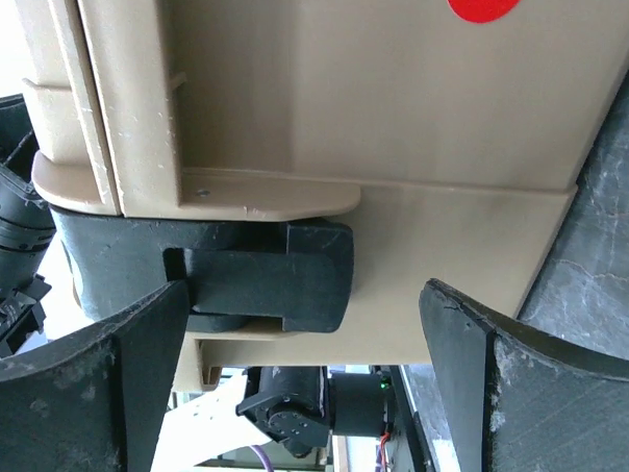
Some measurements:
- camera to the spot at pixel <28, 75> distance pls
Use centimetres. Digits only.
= 12.1
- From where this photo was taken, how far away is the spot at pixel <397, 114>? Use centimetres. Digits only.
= 13.4
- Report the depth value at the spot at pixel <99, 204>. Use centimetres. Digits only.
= 12.8
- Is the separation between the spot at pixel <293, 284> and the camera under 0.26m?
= Yes
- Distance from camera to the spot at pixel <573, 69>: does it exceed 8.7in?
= No
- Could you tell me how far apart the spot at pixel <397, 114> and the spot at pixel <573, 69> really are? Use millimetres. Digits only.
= 58
